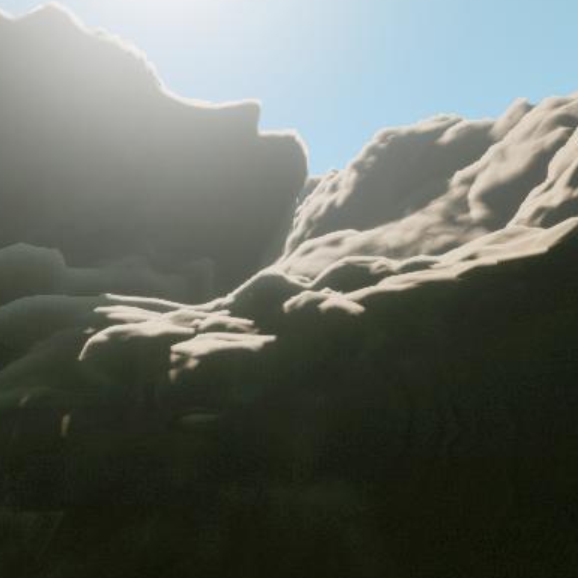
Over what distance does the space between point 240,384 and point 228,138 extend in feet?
117

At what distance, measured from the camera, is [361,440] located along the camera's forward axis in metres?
12.8

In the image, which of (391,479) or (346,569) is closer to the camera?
(346,569)

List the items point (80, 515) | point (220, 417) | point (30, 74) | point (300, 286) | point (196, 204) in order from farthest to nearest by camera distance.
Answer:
1. point (196, 204)
2. point (30, 74)
3. point (300, 286)
4. point (220, 417)
5. point (80, 515)

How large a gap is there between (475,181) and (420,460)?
77834 millimetres

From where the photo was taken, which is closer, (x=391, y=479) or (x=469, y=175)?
(x=391, y=479)

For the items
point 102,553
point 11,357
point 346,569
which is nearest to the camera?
point 102,553

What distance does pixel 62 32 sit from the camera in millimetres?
36695

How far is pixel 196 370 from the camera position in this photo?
33.5 ft

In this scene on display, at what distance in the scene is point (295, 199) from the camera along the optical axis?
4811 centimetres

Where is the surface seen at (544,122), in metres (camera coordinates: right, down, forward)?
(36.18, -22.96, 74.64)

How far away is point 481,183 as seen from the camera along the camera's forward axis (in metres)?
79.6

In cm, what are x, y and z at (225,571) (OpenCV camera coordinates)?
(-124, 550, 856)

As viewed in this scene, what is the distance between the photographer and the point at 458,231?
257 feet

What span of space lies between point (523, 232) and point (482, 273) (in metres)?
2.93

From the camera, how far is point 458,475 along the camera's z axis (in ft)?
38.6

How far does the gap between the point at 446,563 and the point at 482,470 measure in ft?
8.17

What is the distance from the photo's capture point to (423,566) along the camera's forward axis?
10.2 m

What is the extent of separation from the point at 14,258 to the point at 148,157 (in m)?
20.4

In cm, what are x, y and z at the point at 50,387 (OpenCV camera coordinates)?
(-555, 230, 1064)

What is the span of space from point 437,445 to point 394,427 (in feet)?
3.94

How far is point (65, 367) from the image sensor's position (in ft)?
38.2

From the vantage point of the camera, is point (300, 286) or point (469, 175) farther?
point (469, 175)
